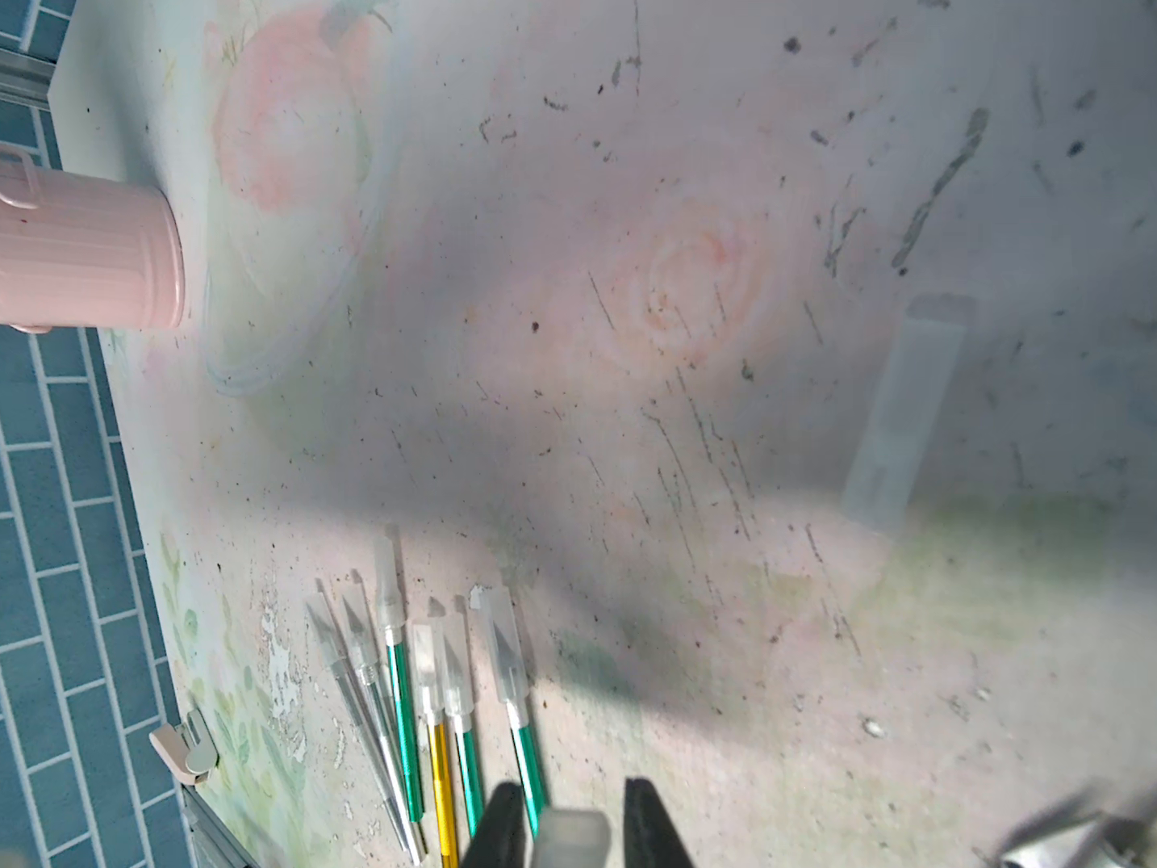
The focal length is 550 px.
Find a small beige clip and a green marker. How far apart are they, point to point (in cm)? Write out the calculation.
Small beige clip: pixel (185, 745), depth ~ 54.0 cm
Green marker: pixel (390, 601), depth ~ 25.9 cm
Gap in the image plane ~ 34.5 cm
Depth gap = 54.0 - 25.9 = 28.1 cm
Total distance = sqrt(gap in the image plane**2 + depth gap**2) = sqrt(34.5**2 + 28.1**2) = 44.5 cm
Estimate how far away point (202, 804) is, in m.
0.62
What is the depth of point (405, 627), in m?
0.27
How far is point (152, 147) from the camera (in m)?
0.37
